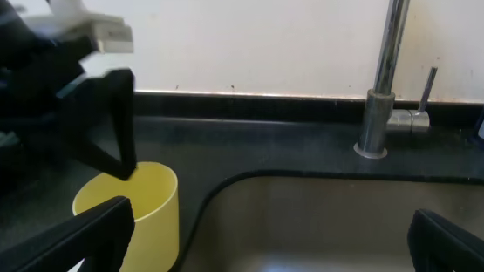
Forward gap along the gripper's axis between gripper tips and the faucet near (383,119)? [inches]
10.9 in.

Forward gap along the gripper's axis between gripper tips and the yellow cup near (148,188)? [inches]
5.2 in.

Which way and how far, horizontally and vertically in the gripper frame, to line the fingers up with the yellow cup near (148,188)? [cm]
The gripper should go 11.8 cm left and 10.9 cm down.

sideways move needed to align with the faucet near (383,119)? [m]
Something like 0.148 m right.

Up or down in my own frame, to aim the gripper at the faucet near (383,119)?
To aim directly at the faucet near (383,119), the end effector must shift, in its own frame, down.

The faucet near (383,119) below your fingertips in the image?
No.

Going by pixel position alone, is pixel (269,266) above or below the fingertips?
Pixel (269,266) appears below the fingertips in the picture.

